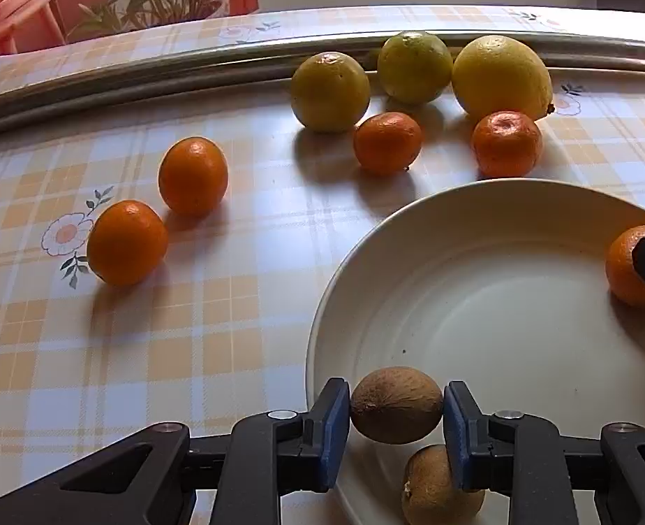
Query: Of point (x=18, y=390) and point (x=173, y=191), which is a longer way from the camera?
Result: The farther one is point (x=173, y=191).
Query: Of point (x=547, y=286) and point (x=474, y=63), which is a longer way from the camera?
Result: The farther one is point (x=474, y=63).
Query: Of point (x=165, y=303) and point (x=529, y=52), which is a longer way from the camera?
Result: The farther one is point (x=529, y=52).
Query: Tell me how far it is between point (x=529, y=52) and point (x=474, y=63). In meters, please.
Result: My estimate is 0.034 metres.
Query: Looking at this photo, what's the depth of point (x=640, y=432)? In meters, please.
Result: The camera is 0.082 metres from point (x=640, y=432).
